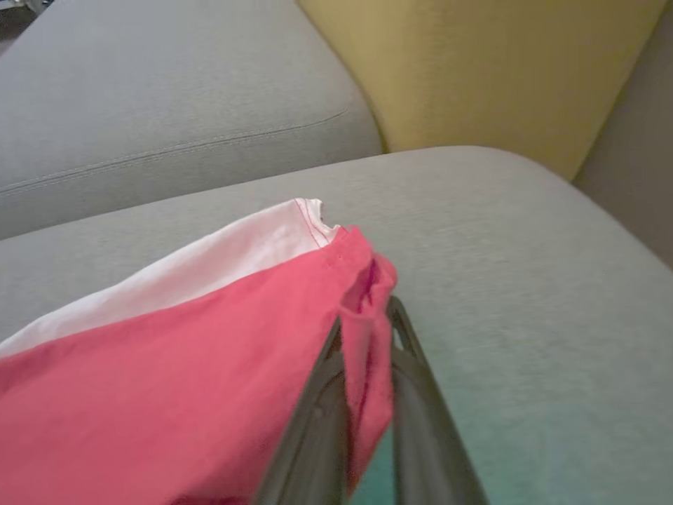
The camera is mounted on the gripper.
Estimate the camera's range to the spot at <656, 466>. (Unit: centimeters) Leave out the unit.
13.0
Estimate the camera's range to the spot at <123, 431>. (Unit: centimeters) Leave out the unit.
14.6
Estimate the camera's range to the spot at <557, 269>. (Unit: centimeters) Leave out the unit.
20.8
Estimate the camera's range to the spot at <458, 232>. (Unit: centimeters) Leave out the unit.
23.6
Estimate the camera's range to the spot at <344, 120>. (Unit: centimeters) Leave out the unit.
43.5
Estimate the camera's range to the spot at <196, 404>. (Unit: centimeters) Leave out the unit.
14.8
